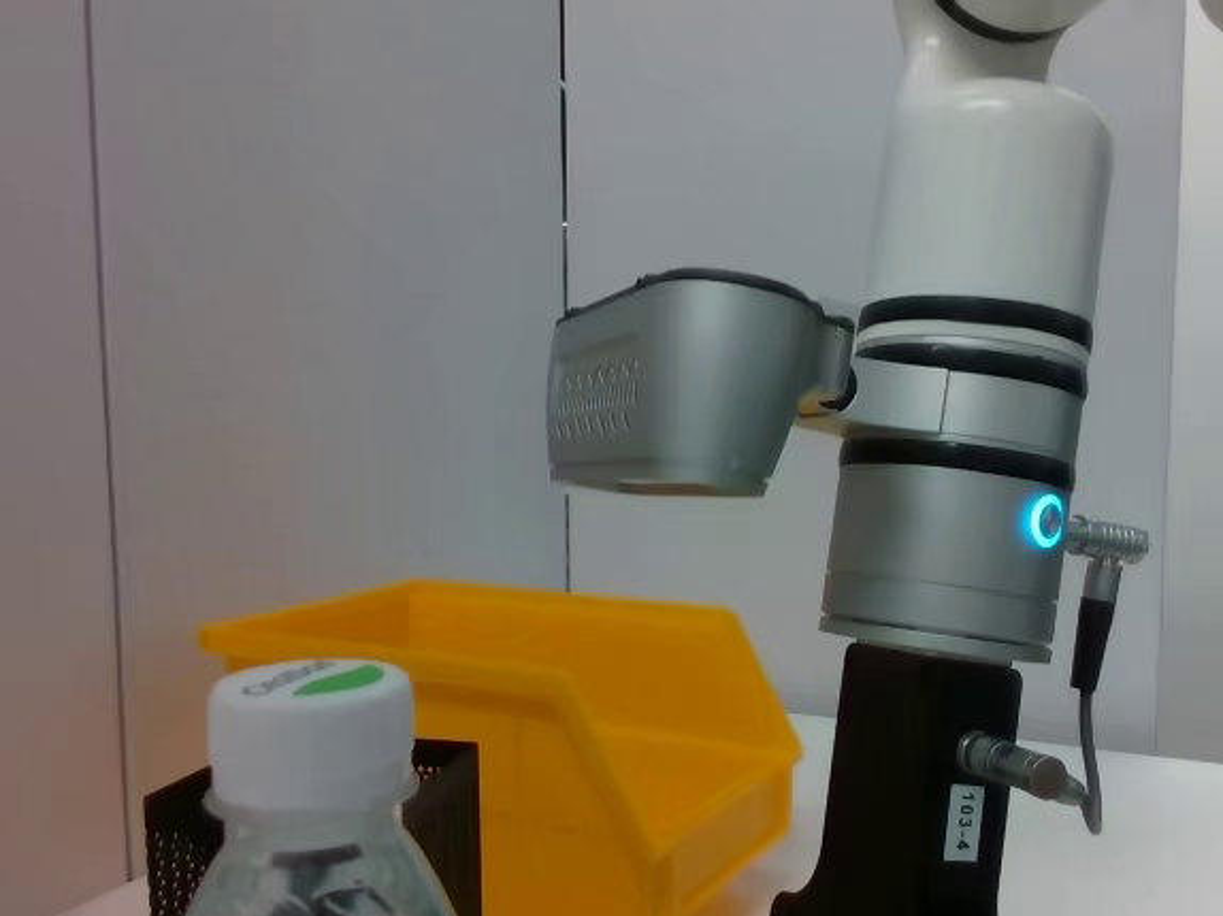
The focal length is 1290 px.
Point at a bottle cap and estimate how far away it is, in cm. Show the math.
Pixel: (305, 733)
Edges: (209, 734), (412, 734)
Size in pixels = 412 - 209 = 203 px
Actual size ≈ 3.2 cm
Distance from the camera = focal length × actual size / size in pixels = 1290 × 3.2 / 203 = 20.3 cm
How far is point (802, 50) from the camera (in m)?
0.85
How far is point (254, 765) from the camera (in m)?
0.21
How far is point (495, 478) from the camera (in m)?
0.85
